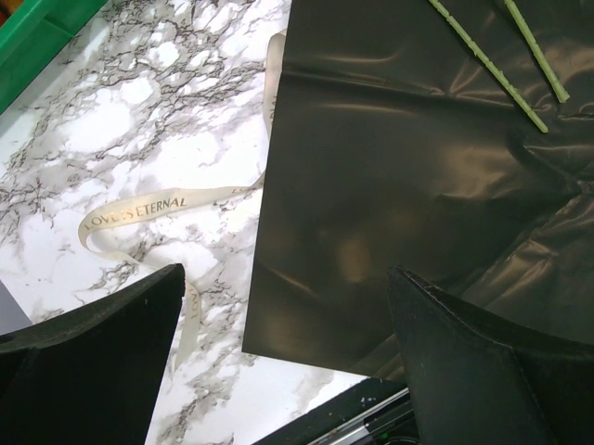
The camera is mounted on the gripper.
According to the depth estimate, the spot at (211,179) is 34.4 cm from the camera.
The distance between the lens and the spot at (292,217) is 33.7 cm.
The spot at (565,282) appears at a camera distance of 31.2 cm.
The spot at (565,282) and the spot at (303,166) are 25.1 cm apart.
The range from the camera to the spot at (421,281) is 12.4 cm.
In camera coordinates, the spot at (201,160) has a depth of 34.3 cm.
